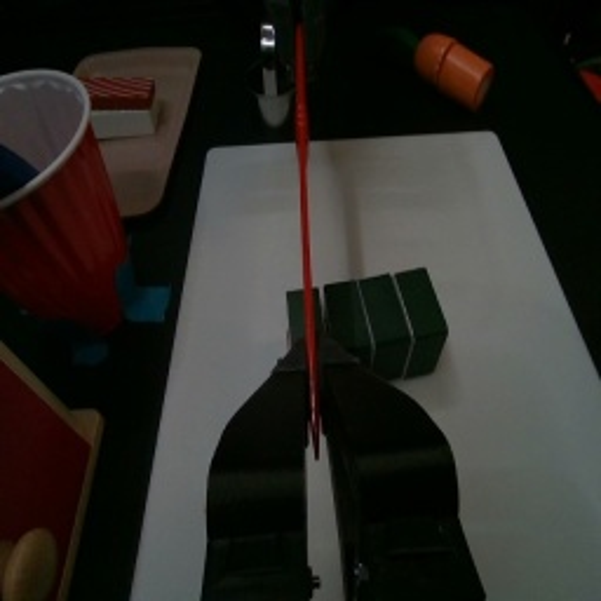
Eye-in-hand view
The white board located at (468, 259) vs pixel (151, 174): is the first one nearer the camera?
Yes
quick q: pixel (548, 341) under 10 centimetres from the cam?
No
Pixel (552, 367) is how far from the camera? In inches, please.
9.3 inches
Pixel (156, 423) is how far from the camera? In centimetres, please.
23.8 centimetres
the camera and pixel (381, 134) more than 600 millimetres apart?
No
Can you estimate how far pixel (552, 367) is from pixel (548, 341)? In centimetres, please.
1.4 centimetres
